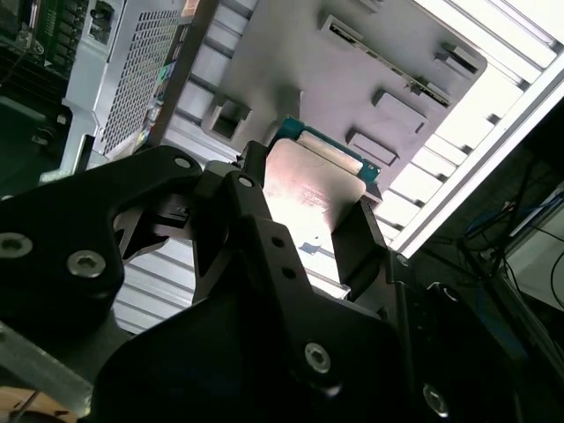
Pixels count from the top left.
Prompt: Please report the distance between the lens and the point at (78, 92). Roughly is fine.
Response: ~0.20 meters

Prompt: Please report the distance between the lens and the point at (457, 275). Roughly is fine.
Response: ~1.47 meters

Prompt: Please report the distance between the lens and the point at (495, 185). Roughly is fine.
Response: ~1.29 meters

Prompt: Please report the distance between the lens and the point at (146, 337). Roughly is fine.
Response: ~0.06 meters

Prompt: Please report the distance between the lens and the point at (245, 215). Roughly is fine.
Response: ~0.09 meters

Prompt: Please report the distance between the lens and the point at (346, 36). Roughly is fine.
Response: ~0.31 meters

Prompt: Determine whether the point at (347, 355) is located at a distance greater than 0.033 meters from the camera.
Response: Yes

